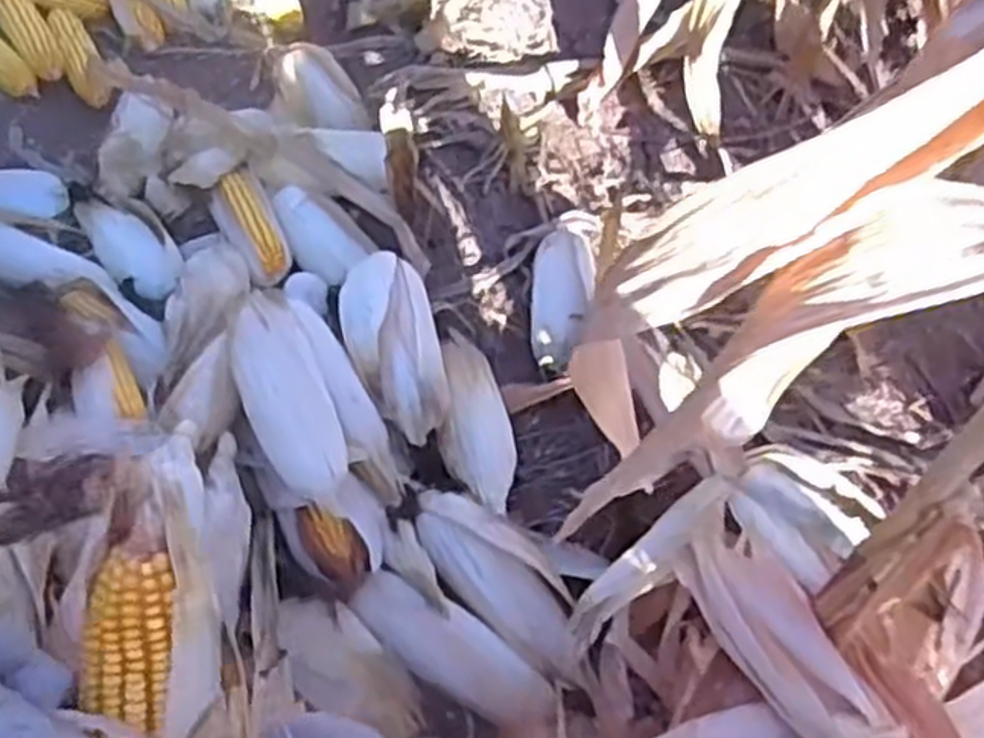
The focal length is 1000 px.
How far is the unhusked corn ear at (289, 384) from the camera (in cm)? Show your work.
Edges: (248, 296), (332, 501)
Actual span ≈ 19.8 cm
Span in the image = √((332 - 248)² + (501 - 296)²) = 222 px
Distance = focal length · actual span / span in the image = 1000 · 19.8 / 222 = 89.2 cm
